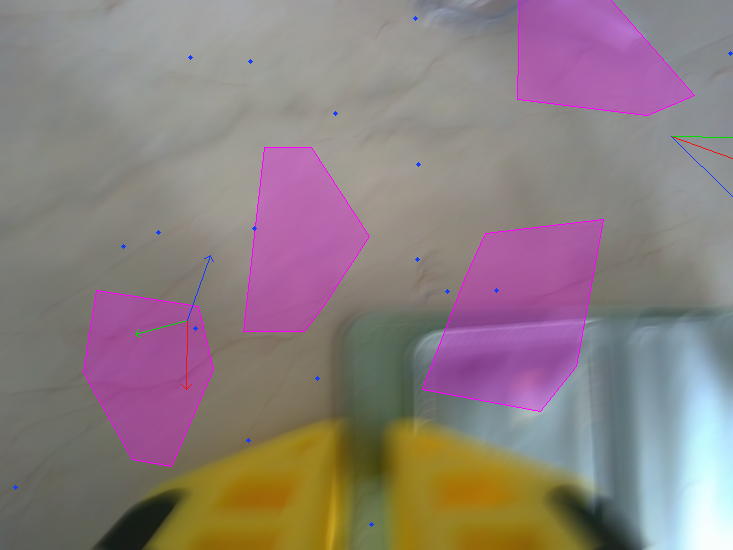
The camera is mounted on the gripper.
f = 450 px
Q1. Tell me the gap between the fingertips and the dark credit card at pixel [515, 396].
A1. approx. 0.040m

